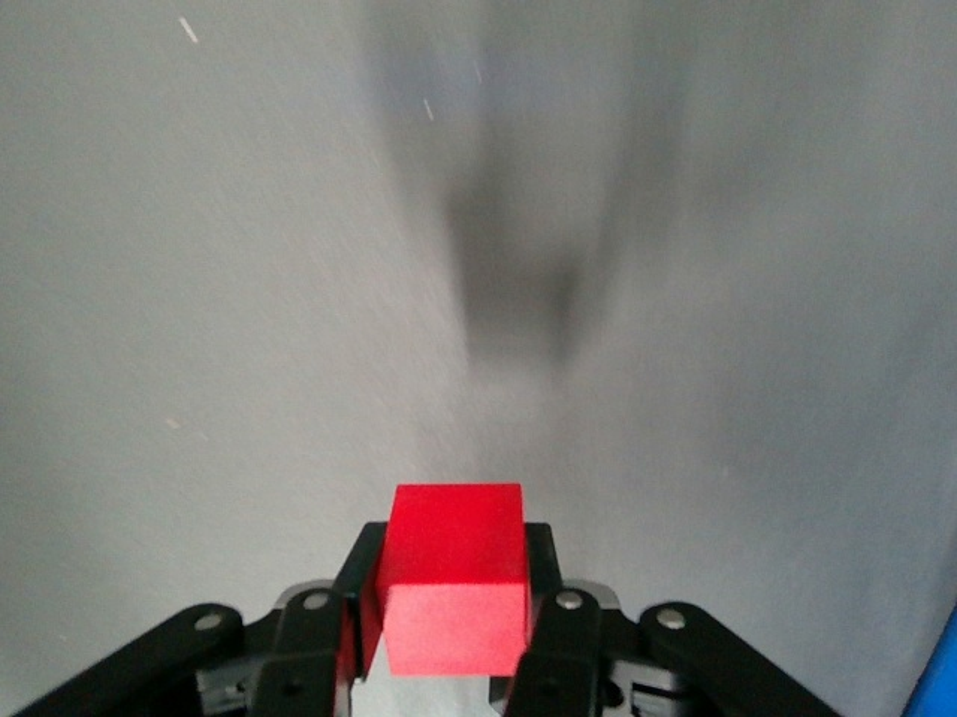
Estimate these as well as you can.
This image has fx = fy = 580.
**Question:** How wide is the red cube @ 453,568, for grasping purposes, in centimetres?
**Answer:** Looks like 3.4 cm.

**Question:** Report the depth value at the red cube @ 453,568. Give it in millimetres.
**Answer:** It's roughly 133 mm from the lens.

